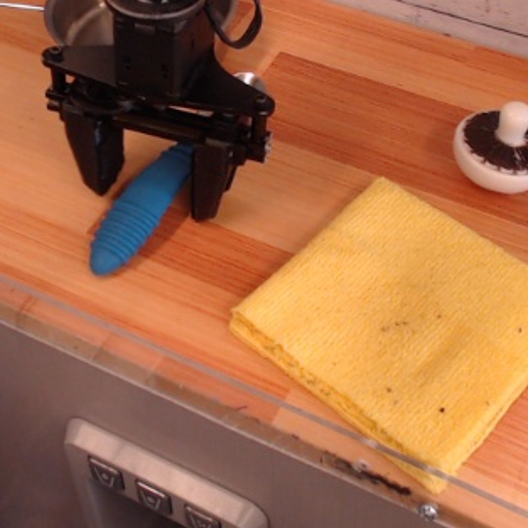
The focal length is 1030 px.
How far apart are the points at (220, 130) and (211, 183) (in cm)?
2.5
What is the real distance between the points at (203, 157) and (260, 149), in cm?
2.5
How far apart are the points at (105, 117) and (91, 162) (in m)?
0.023
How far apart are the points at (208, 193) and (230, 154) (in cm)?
2.5
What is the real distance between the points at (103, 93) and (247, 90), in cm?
6.7
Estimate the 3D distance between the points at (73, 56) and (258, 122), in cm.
8.6
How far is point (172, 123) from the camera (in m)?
0.441
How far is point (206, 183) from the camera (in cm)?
44.4
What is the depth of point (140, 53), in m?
0.413
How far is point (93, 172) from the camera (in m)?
0.462
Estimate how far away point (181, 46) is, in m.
0.409
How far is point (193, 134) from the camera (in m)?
0.441
